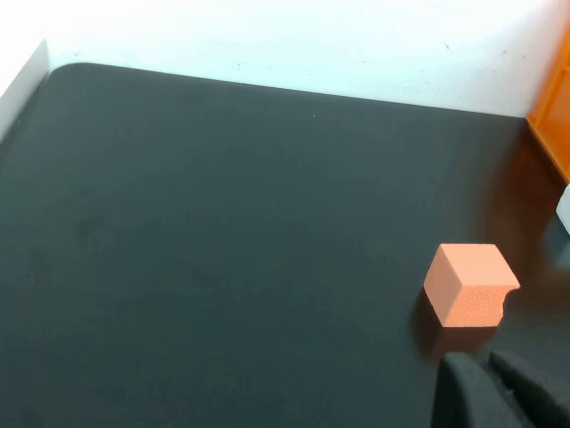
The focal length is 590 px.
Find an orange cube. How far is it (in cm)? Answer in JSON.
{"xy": [469, 279], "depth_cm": 36.6}
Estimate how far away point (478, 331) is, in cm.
38.3
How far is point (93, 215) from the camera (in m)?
0.432
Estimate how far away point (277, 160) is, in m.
0.518
